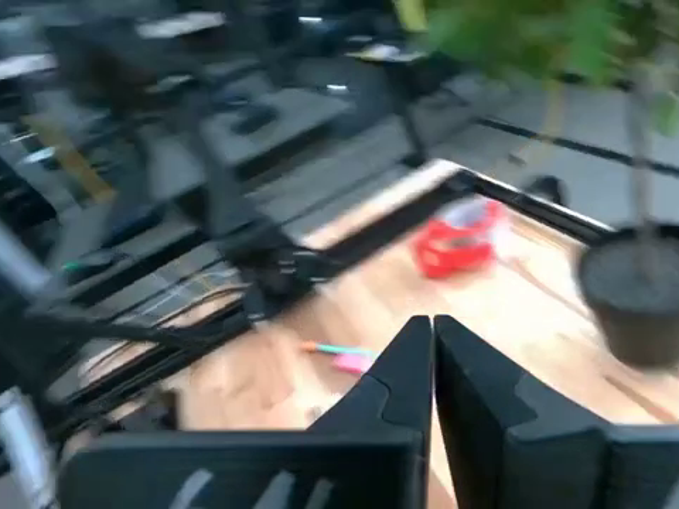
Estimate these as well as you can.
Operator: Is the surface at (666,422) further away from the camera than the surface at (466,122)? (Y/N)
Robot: N
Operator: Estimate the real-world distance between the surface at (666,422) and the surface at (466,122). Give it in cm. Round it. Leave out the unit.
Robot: 347
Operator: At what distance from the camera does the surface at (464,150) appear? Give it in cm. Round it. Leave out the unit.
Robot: 312
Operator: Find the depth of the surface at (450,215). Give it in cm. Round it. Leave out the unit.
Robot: 65
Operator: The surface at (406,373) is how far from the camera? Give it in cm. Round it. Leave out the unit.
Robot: 7
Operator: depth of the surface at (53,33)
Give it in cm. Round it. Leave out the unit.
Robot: 34
